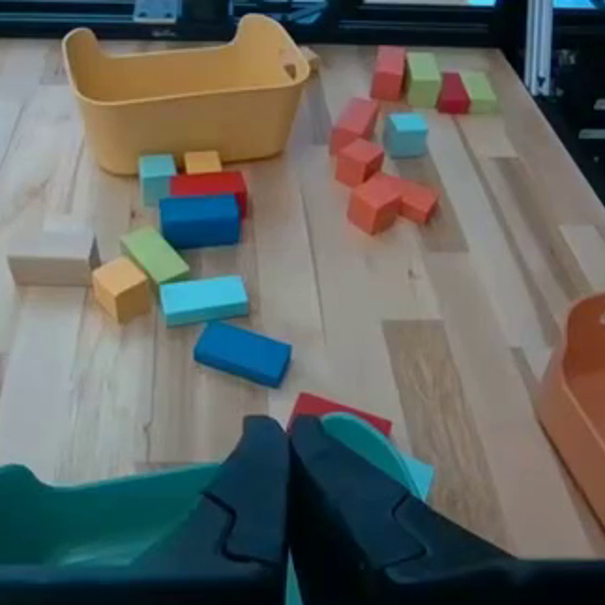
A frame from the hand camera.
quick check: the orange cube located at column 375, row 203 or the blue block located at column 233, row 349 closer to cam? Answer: The blue block.
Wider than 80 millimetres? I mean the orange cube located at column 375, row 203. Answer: No.
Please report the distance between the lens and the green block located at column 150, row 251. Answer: 462 millimetres.
